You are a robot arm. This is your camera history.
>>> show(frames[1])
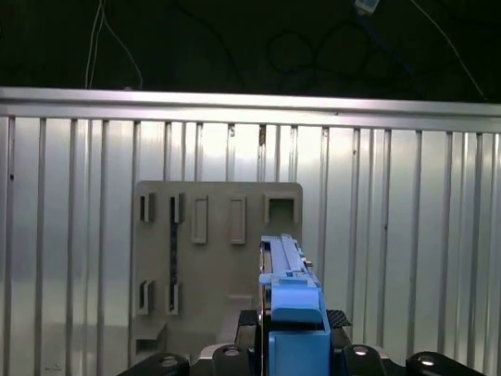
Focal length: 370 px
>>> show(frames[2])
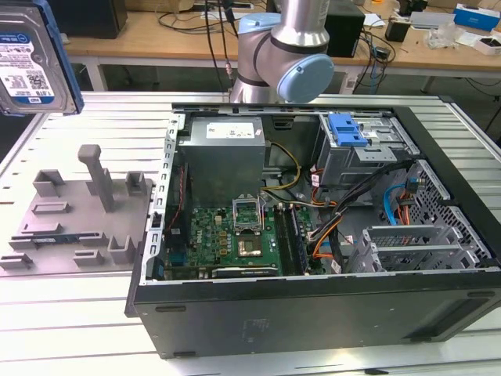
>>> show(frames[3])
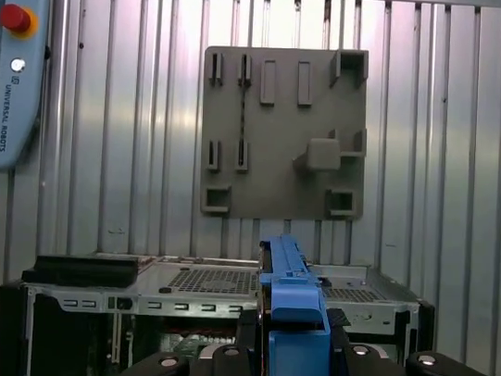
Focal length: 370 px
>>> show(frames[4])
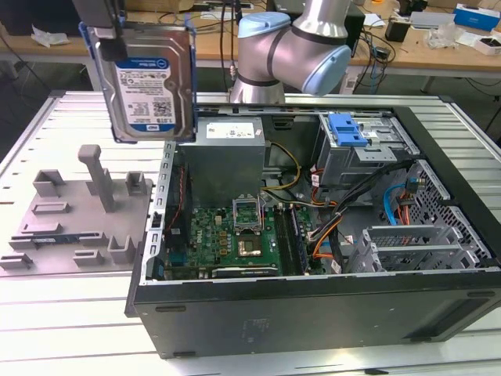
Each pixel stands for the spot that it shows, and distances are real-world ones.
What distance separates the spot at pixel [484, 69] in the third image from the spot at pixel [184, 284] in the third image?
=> 18.2 inches
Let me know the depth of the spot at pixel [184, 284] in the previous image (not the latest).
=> 13.4 inches
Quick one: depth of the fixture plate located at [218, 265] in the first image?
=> 18.2 inches
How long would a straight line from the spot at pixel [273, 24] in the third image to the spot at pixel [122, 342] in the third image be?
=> 17.4 inches
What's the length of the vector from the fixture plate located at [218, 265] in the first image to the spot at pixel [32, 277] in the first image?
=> 9.4 inches
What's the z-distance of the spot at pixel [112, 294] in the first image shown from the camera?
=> 18.7 inches
